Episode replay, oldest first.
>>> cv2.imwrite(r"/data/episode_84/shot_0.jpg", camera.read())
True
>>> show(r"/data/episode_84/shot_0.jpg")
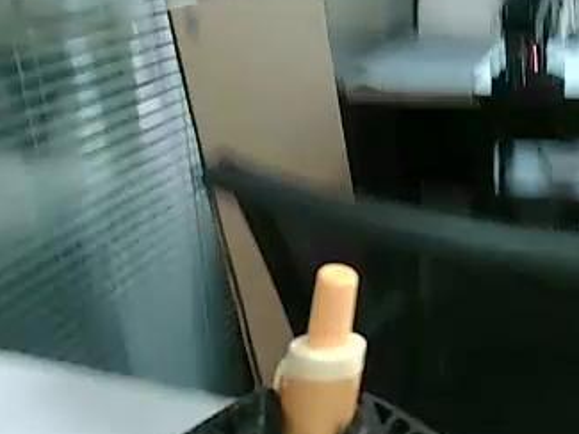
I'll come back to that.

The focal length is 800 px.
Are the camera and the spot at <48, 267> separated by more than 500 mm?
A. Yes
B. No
A

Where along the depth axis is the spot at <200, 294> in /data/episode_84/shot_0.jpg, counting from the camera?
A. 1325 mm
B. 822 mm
A

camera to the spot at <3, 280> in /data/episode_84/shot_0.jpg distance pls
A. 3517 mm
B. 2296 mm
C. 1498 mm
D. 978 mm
D

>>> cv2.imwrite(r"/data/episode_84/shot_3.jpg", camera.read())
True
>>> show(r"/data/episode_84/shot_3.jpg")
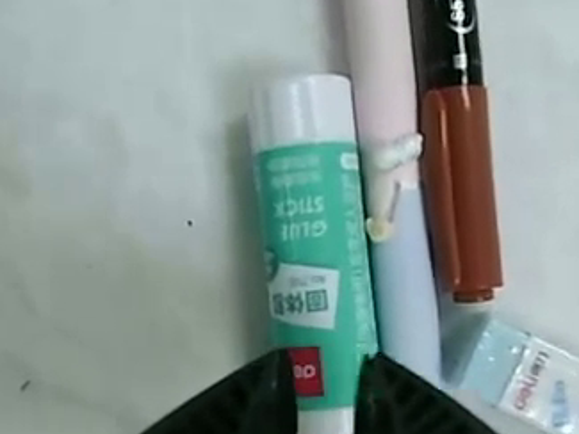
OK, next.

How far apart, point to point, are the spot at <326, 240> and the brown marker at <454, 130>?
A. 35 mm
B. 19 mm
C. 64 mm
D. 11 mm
A

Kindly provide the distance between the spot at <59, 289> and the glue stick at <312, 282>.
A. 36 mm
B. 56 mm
B

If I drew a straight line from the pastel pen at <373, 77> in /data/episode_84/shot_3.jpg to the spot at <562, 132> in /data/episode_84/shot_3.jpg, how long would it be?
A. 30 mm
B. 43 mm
B

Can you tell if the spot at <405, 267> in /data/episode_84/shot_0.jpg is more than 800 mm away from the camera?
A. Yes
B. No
B

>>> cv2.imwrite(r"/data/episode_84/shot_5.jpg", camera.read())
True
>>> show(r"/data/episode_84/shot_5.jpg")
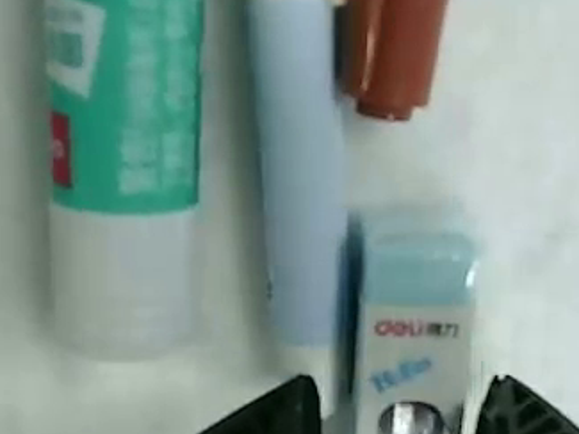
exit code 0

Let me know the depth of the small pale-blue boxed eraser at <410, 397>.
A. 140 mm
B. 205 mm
A

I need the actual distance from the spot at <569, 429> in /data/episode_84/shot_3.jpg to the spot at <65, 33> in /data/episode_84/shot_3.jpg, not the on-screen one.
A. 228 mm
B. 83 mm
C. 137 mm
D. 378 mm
C

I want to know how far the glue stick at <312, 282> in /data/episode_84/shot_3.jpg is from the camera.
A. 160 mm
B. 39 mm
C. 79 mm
A

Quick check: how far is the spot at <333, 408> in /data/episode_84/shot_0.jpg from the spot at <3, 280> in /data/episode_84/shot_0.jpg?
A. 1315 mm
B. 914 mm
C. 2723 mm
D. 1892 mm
B

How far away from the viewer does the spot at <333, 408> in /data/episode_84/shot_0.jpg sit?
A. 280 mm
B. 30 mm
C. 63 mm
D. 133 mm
D

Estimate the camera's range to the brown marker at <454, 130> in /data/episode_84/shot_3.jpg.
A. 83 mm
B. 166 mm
B

